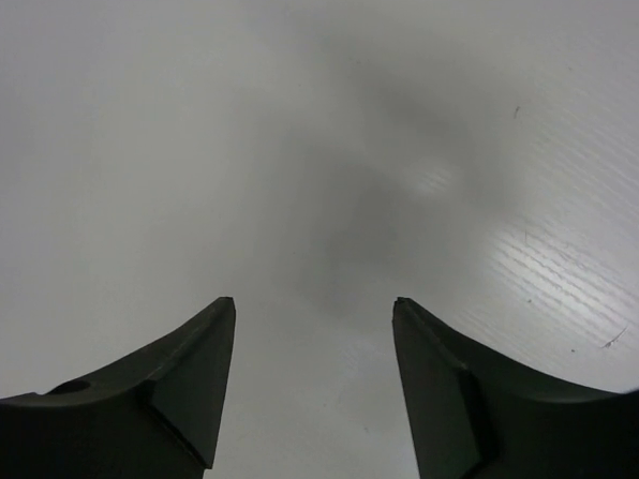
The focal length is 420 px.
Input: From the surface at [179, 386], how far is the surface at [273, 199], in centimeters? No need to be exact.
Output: Approximately 19 centimeters.
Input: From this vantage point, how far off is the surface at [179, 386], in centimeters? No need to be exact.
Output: Around 9 centimeters.
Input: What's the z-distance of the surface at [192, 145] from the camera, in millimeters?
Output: Depth: 284 millimeters.
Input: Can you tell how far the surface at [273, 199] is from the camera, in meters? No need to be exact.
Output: I'd estimate 0.27 meters.
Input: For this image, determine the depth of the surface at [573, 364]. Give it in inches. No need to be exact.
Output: It's about 9 inches away.
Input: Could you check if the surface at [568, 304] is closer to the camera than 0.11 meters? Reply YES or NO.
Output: NO
